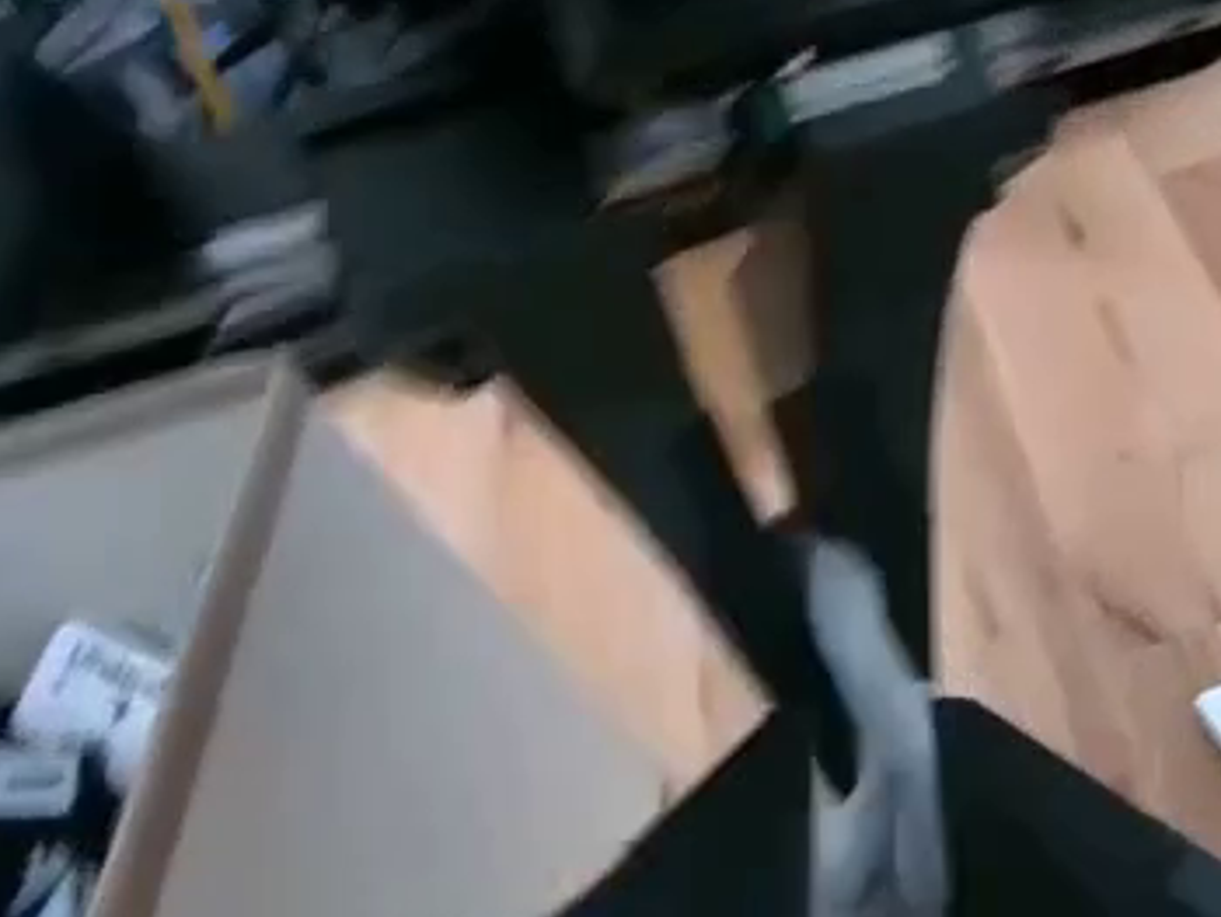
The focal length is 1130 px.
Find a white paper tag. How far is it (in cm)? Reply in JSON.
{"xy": [95, 688], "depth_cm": 30.3}
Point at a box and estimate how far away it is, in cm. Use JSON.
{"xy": [406, 831], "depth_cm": 24.0}
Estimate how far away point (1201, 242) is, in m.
0.455
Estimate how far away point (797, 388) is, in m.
0.133
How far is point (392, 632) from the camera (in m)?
0.249
